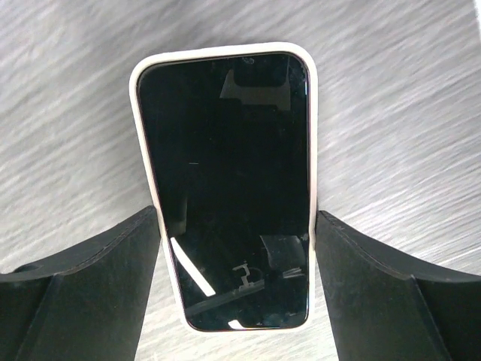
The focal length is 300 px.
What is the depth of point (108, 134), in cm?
13.6
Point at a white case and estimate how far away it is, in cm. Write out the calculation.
Location: (233, 165)
Edges: (151, 196), (316, 182)
Size in the image = sqrt((316 - 151)^2 + (196 - 182)^2) = 166 px
Real size ≈ 7.7 cm
Distance = focal length * real size / size in the image = 300 * 7.7 / 166 = 13.9 cm
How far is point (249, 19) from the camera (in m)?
0.12
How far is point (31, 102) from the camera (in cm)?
13.0
